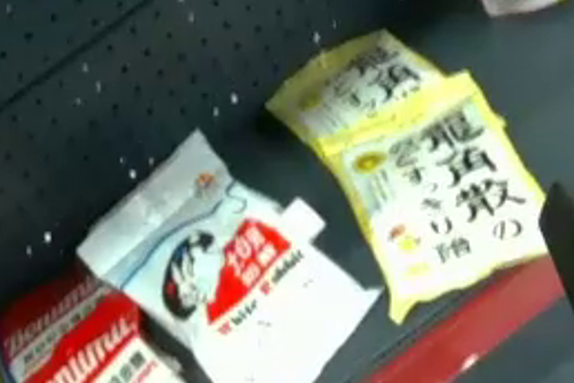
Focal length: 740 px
Query: If the left and right halves of the photo were swapped, would the yellow pouch end up in the right half?
A: yes B: no
Result: B
Query: If you faced the camera, which of your ears, right or left, would be farther from the yellow pouch?
A: left B: right
Result: B
